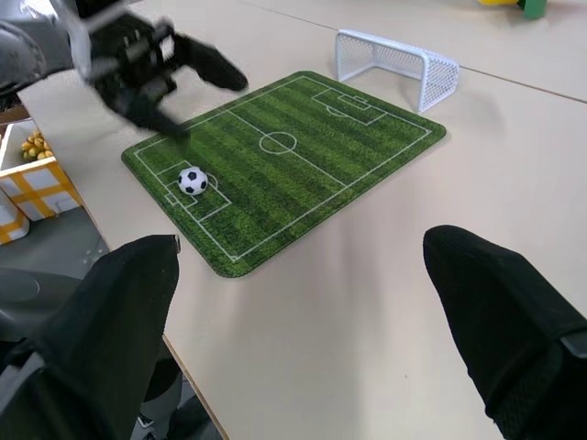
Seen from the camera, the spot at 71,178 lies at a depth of 33 cm.
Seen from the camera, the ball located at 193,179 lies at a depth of 29 cm.
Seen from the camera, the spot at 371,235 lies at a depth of 25 cm.
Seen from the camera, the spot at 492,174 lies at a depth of 27 cm.
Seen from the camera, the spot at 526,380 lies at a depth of 6 cm.
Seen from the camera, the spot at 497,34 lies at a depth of 45 cm.
